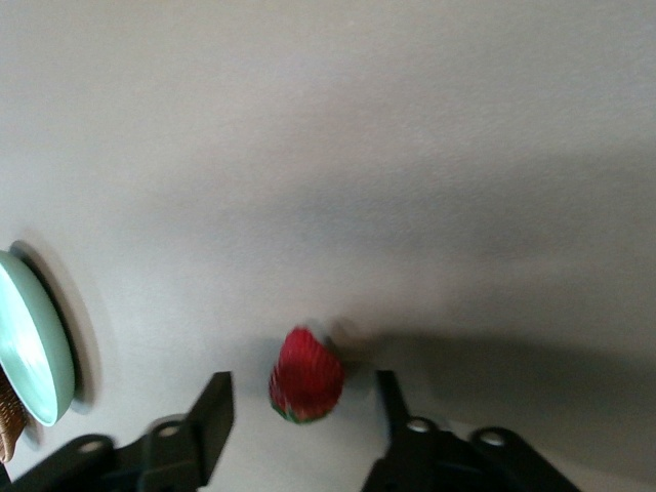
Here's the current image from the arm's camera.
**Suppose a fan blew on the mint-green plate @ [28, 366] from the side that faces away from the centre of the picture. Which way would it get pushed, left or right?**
Right.

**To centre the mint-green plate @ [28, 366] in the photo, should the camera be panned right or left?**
Left.

